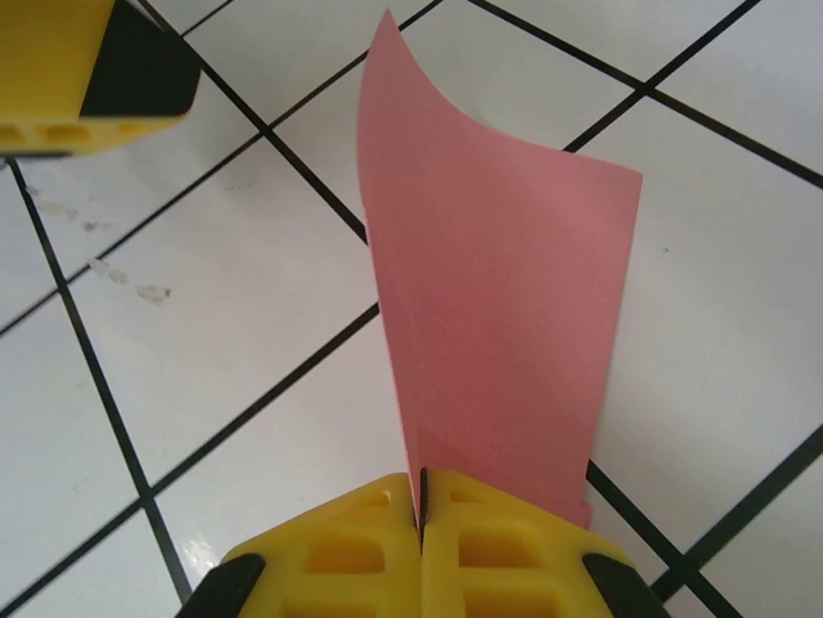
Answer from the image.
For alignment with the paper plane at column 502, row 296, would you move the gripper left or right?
right
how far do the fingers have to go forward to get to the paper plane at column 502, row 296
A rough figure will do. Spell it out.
six centimetres
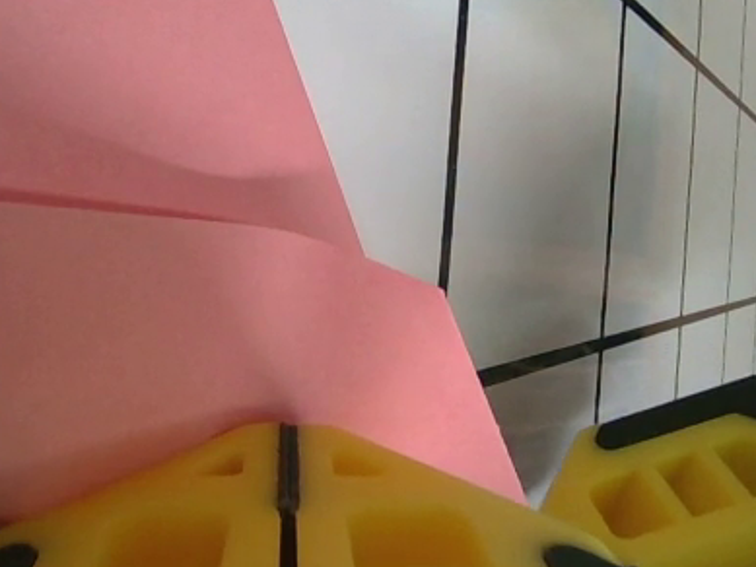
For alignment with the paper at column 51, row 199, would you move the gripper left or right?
left
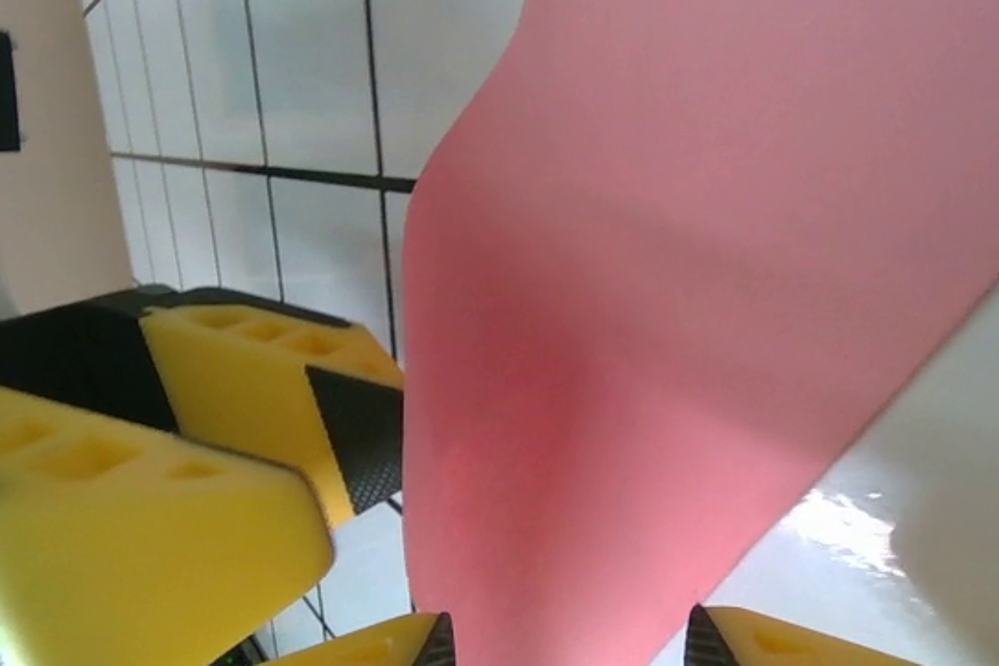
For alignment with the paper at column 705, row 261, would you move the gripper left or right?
right
